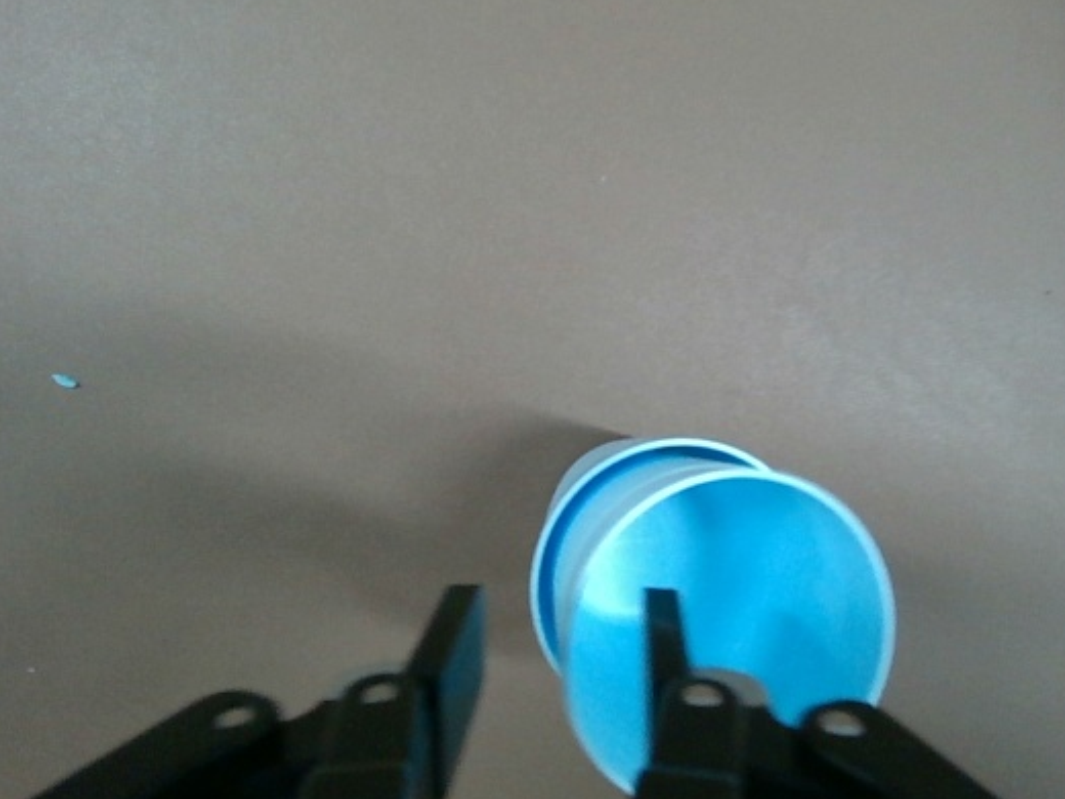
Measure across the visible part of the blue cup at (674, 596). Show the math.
Real size: about 10.0 cm
Edge pixels: (541, 646), (862, 528)
Size in the image = sqrt((862 - 541)^2 + (646 - 528)^2) = 342 px
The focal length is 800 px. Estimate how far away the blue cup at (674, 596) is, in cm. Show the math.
Depth = focal length * real size / size in the image = 800 * 10.0 / 342 = 23.4 cm
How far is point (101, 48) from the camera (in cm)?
25.7
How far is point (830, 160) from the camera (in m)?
0.290
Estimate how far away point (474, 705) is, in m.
0.153
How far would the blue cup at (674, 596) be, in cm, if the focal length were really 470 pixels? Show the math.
Depth = focal length * real size / size in the image = 470 * 10.0 / 342 = 13.7 cm
